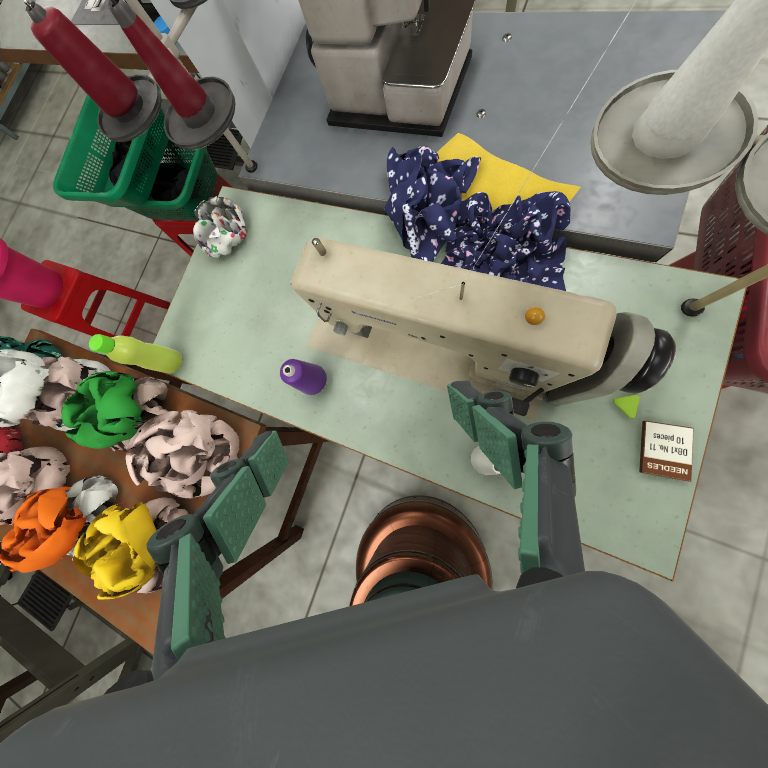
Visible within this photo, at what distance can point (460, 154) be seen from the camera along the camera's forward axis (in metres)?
0.63

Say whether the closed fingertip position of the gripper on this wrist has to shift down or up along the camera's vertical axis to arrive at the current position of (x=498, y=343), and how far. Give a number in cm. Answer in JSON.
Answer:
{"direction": "up", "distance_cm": 7.9}

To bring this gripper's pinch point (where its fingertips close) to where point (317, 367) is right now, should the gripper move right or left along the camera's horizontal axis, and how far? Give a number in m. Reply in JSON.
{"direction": "left", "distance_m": 0.130}

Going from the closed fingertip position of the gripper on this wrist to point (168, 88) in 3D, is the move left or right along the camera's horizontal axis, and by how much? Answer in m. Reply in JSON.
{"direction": "left", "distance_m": 0.293}

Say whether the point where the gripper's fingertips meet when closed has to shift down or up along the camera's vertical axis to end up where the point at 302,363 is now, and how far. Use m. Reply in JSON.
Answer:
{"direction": "up", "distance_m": 0.068}

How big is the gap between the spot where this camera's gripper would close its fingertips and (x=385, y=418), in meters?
0.43

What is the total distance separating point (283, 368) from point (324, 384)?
0.11m

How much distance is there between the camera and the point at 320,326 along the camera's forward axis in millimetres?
655

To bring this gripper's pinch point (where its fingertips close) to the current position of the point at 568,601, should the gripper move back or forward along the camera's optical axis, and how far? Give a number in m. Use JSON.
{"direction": "back", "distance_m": 0.132}

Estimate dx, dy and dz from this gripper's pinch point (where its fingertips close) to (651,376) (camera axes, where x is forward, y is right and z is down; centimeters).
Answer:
(15.5, 31.7, -3.7)

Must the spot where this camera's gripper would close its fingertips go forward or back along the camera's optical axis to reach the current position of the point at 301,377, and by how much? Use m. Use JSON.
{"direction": "forward", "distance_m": 0.363}

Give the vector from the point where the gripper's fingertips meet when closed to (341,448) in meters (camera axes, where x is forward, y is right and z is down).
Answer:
(1.208, -0.197, 0.287)

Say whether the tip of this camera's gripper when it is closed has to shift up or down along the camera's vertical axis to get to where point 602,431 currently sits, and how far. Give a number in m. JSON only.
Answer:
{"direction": "down", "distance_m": 0.057}

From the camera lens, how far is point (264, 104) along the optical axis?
0.80 m

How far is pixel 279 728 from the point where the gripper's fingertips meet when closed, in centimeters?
13.7

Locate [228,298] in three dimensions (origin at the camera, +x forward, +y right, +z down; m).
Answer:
(0.722, -0.399, -0.219)

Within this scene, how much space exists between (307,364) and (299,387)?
0.158 feet

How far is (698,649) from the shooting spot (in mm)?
29

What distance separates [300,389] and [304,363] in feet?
0.18

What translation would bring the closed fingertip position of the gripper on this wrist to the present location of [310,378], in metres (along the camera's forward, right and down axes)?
(0.388, -0.135, -0.039)
